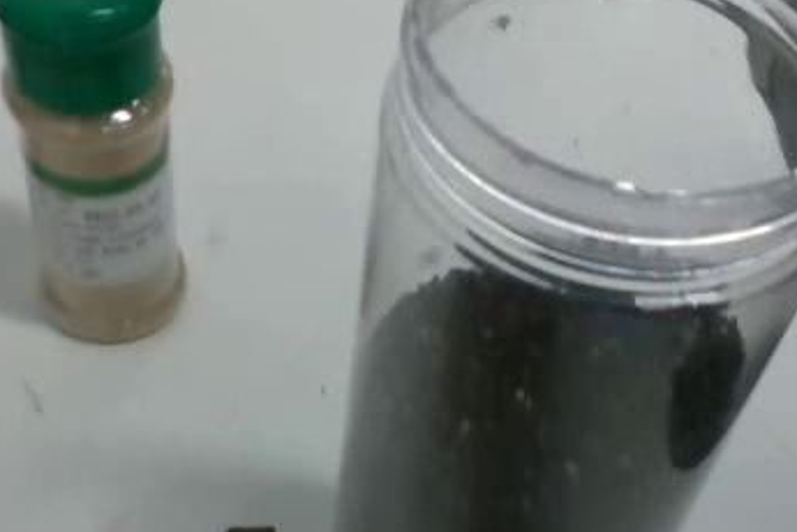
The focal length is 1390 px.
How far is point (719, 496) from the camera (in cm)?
34.4
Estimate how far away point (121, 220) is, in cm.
32.7
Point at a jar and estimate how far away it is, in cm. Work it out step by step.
Pixel: (534, 359)
Edges: (370, 236), (749, 390)
Apparent span = √((749 - 370)² + (390 - 236)²) = 409 px
Actual span ≈ 5.8 cm
Depth = focal length × actual span / apparent span = 1390 × 5.8 / 409 = 19.7 cm
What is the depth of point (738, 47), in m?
0.188
